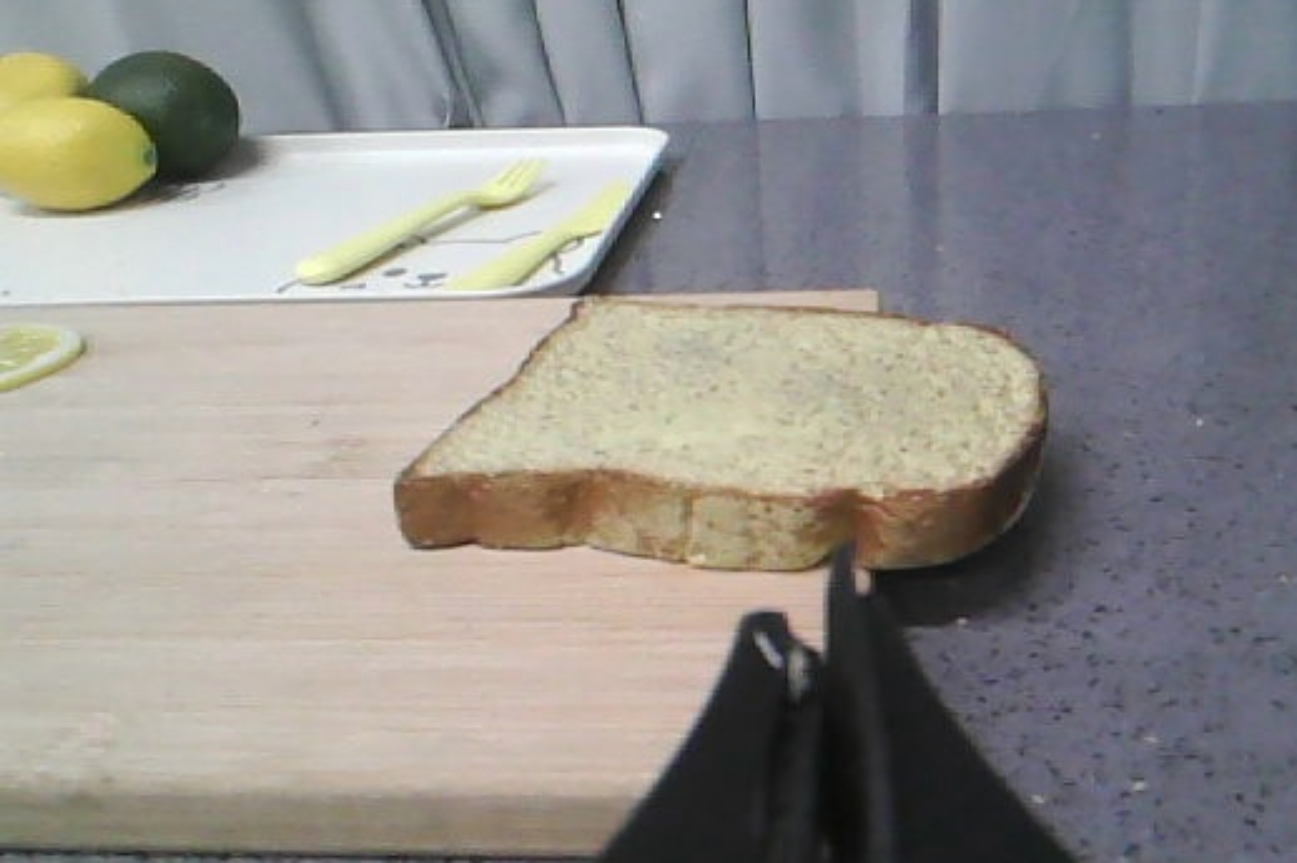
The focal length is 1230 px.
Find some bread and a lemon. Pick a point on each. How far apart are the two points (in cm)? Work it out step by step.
Bread: pixel (761, 440), depth ≈ 29.0 cm
Lemon: pixel (76, 154), depth ≈ 59.3 cm
Difference across the image ≈ 35.4 cm
Depth difference = 59.3 - 29.0 = 30.3 cm
Distance = sqrt(difference across the image^2 + depth difference^2) = sqrt(35.4^2 + 30.3^2) = 46.6 cm
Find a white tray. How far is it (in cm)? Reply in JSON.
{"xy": [232, 234], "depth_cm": 57.3}
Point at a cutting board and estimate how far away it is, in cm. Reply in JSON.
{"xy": [242, 673], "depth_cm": 24.7}
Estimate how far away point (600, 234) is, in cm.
51.0
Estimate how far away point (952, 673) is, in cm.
26.2
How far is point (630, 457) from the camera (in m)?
0.285
